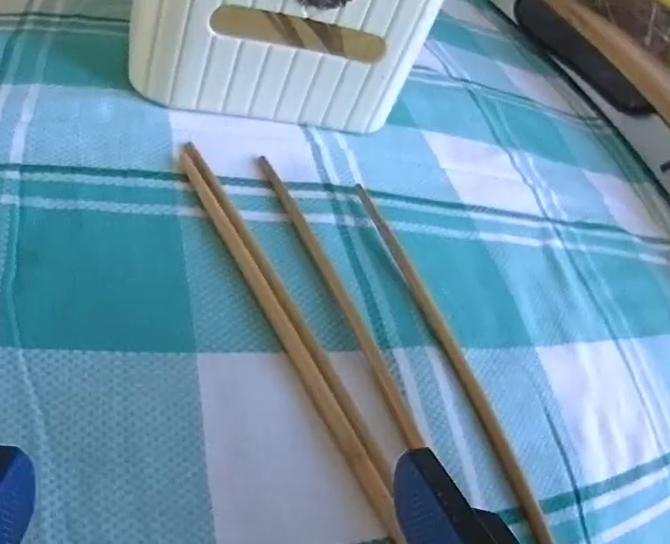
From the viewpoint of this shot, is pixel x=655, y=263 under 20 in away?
Yep
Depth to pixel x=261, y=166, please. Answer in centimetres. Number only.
27.9
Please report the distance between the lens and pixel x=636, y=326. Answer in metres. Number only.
0.332
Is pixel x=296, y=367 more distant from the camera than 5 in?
Yep
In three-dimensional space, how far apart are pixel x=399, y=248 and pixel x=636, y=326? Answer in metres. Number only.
0.189
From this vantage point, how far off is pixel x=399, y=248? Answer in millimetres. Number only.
267
